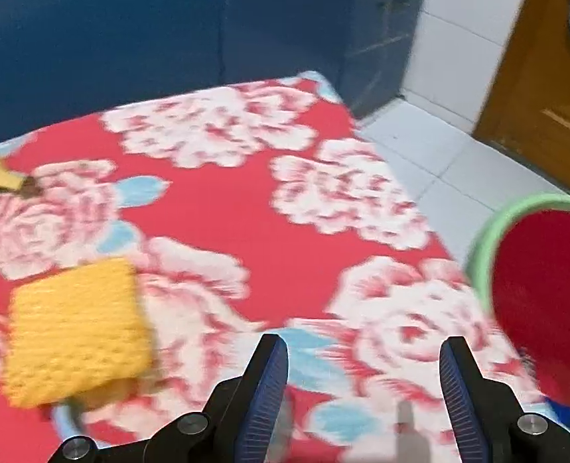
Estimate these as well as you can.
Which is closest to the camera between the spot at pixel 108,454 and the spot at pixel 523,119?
the spot at pixel 108,454
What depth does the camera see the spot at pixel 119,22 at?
19.9 inches
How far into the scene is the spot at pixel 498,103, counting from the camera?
43.9 inches
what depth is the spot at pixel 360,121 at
49.7 inches
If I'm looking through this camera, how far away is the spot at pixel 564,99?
37.2 inches
